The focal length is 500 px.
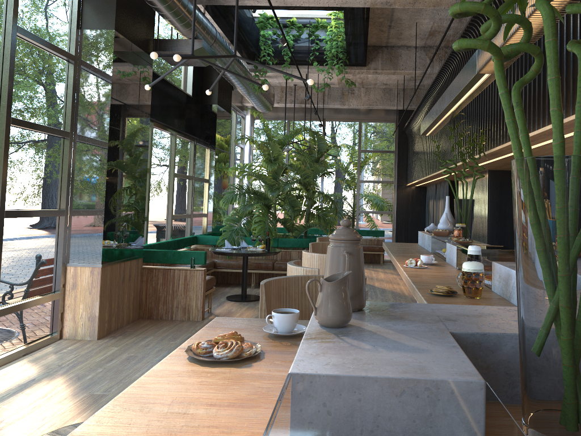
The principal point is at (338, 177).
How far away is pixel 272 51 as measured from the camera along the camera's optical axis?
861 centimetres

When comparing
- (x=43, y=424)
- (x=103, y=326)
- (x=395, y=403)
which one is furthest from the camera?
(x=103, y=326)

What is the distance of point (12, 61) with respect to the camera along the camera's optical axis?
4.38 metres

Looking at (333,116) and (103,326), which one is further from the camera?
(333,116)

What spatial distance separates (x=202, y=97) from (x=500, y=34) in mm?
7610

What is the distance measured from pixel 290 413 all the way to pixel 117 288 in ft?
18.4

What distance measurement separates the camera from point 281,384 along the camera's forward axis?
3.86ft

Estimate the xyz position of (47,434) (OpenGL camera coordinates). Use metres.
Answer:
(-0.95, -0.83, -1.64)

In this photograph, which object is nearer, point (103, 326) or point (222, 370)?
point (222, 370)

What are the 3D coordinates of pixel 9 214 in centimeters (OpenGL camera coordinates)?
(-287, -32, -440)

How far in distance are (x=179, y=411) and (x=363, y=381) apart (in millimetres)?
451

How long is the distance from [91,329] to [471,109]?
15.8 feet

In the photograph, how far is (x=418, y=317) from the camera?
1.25m

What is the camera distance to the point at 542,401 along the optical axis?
35.2 inches

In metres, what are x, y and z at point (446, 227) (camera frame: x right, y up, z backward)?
(1.04, -0.49, -4.88)

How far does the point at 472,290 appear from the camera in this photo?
2.36 metres

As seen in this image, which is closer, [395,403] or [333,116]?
[395,403]

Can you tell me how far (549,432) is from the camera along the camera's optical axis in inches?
34.9

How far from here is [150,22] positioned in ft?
20.7

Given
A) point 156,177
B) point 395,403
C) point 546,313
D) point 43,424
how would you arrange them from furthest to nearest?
point 156,177
point 43,424
point 546,313
point 395,403

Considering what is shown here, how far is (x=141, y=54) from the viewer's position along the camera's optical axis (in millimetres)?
6080

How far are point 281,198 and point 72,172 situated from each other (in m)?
4.72

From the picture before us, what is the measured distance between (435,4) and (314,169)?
4368 mm
